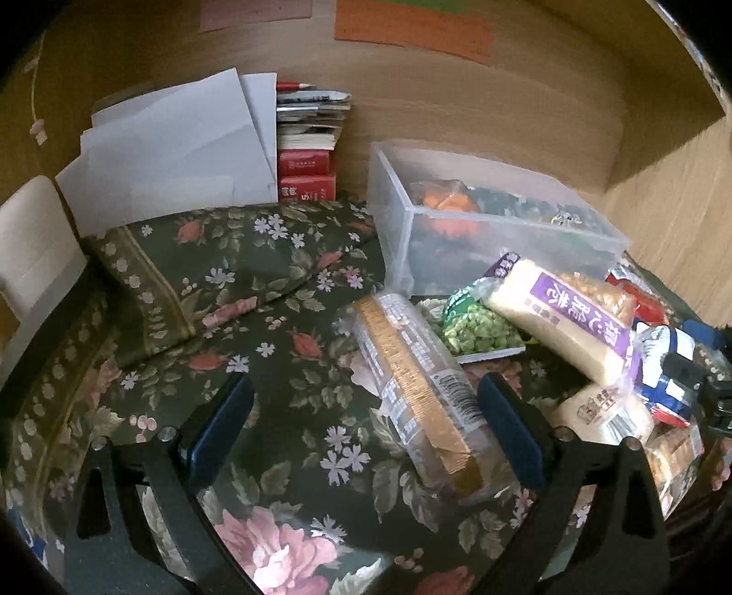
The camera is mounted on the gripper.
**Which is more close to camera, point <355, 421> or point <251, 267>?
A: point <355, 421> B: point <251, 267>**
A

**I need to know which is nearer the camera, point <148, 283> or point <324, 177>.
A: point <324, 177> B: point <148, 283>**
B

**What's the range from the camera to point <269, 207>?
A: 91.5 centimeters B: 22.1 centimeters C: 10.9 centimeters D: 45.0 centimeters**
B

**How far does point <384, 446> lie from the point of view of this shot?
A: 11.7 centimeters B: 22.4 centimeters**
A

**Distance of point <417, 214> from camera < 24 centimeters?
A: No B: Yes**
B

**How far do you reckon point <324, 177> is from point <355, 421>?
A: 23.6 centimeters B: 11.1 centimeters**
A

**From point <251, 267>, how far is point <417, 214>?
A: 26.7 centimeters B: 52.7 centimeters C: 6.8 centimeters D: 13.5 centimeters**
D

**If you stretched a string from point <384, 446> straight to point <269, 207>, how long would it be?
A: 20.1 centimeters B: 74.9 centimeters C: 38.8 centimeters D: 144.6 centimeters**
A

